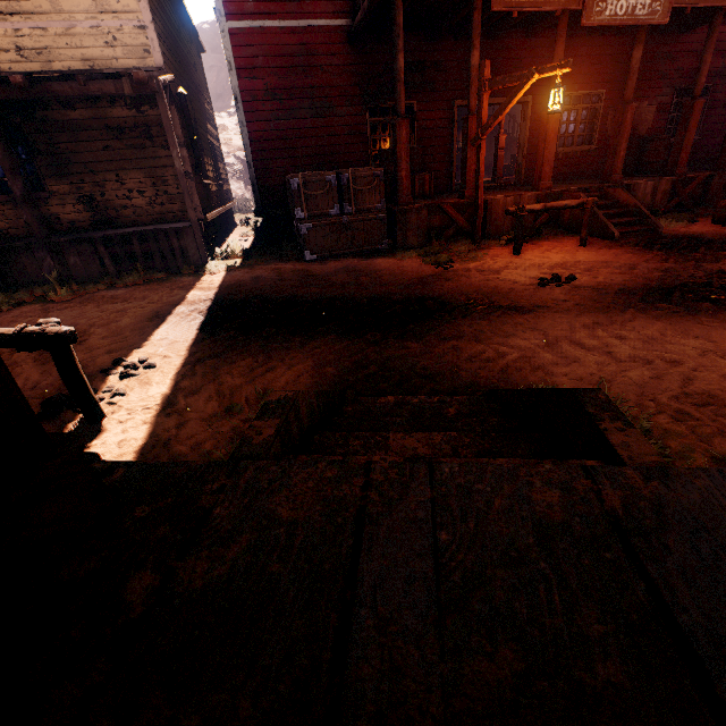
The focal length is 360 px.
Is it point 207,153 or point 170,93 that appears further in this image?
point 207,153

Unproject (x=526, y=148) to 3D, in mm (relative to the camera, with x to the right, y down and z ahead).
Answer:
(5024, -6588, 11125)

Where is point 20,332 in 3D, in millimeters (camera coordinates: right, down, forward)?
(-2416, -212, 2564)

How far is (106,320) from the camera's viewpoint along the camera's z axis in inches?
223

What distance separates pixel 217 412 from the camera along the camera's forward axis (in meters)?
3.08

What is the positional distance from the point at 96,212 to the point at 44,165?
1322 mm

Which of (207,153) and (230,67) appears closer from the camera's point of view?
(230,67)

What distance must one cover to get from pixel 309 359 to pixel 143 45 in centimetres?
935

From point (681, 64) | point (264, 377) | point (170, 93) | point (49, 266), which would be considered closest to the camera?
point (264, 377)

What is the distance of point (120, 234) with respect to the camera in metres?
7.89

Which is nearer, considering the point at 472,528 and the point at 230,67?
the point at 472,528

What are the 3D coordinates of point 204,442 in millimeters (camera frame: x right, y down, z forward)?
(-1181, 597, 2709)

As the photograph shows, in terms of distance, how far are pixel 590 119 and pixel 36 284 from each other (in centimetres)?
1583

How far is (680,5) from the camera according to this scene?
744 centimetres

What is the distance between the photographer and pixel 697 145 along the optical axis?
487 inches

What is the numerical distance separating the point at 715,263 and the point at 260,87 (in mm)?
10200

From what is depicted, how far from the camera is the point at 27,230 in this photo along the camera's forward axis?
909 centimetres

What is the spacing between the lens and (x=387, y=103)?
9750mm

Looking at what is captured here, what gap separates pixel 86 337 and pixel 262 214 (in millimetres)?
6446

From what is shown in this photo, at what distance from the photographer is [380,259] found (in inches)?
317

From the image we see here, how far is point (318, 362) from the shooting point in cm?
375

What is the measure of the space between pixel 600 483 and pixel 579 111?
14268 mm

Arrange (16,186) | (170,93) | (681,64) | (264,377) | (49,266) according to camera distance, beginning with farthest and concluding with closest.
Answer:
(681,64), (170,93), (49,266), (16,186), (264,377)
